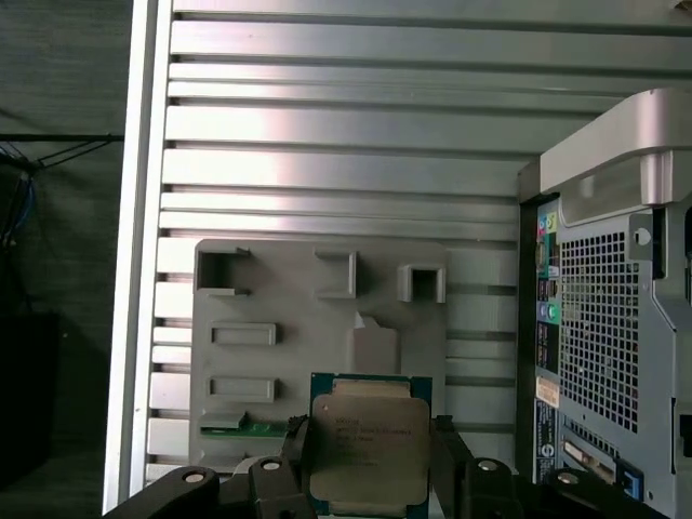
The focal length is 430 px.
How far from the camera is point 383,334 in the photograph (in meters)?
0.229

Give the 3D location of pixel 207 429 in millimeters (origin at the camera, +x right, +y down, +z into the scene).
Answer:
(-111, 134, 345)

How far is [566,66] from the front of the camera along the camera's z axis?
381 mm

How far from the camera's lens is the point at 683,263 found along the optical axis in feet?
0.717

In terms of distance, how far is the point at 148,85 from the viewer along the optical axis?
0.389 metres

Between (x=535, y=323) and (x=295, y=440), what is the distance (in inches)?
11.00

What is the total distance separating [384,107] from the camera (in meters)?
0.382

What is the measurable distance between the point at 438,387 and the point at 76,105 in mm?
1379

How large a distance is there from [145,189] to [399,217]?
0.759ft

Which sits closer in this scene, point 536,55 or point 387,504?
point 387,504

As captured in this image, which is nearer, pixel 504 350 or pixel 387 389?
pixel 387 389

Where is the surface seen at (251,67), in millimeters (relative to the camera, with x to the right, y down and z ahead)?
(-84, -178, 386)

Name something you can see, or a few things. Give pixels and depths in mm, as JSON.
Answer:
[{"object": "slatted aluminium bench", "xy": [325, 142], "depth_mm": 382}, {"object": "cpu", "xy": [368, 438], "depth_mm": 153}, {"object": "grey plastic holder tray", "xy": [282, 297], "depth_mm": 370}]

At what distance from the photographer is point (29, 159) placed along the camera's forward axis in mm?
1154

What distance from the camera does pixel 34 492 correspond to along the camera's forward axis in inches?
46.66

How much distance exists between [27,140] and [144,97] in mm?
841

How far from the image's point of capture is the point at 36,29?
1.275m

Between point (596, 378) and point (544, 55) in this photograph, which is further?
point (544, 55)
